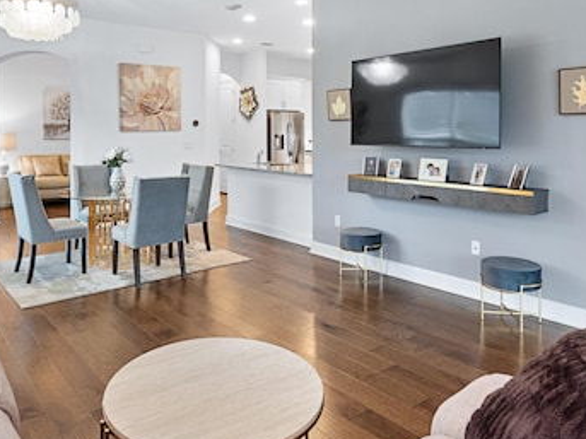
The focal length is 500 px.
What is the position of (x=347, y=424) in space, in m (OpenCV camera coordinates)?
(0.23, 0.91, 2.40)

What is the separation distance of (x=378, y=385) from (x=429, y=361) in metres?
0.46

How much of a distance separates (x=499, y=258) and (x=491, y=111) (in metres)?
1.06

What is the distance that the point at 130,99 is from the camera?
7006 mm

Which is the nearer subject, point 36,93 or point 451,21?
point 451,21

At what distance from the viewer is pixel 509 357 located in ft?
10.4

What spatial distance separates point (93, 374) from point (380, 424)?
5.00ft

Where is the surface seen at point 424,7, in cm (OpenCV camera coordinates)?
(111, -181, 424)

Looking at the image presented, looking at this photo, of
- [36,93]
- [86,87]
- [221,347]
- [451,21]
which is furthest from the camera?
[36,93]

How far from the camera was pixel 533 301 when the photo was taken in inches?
152

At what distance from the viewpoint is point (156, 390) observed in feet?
5.36

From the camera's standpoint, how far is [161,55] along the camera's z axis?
285 inches

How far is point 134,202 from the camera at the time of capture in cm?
405

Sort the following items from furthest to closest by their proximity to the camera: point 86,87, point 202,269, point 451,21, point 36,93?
1. point 36,93
2. point 86,87
3. point 202,269
4. point 451,21

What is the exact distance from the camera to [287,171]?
239 inches

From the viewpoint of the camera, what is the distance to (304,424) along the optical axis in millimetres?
1508

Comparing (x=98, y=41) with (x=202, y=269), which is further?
(x=98, y=41)

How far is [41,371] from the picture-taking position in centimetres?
278

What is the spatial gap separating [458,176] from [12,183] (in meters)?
3.80

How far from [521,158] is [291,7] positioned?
11.1 ft

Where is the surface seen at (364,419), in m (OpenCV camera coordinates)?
(0.32, 0.90, 2.45)

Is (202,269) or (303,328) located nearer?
(303,328)

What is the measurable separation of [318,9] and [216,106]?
3313mm
